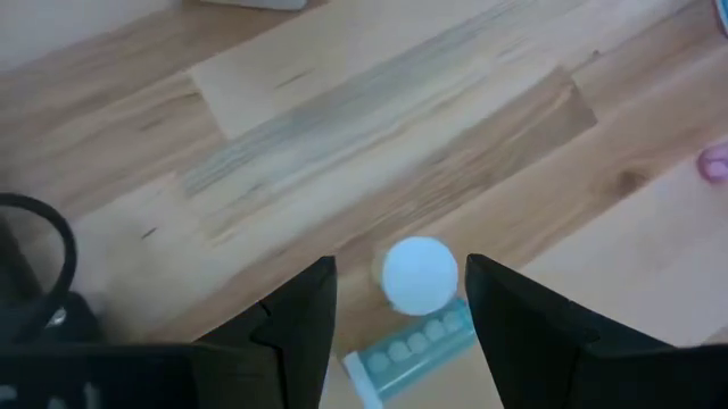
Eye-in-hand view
Input: In which direction and by how much should the end effector translate sideways to align with the pale blue bottle at column 412, row 348 (cm)?
Output: 1.0 centimetres right, more or less.
Input: With 5 centimetres more along my pointing direction, would I still be short of the pale blue bottle at column 412, row 348? (yes/no)
Output: No.
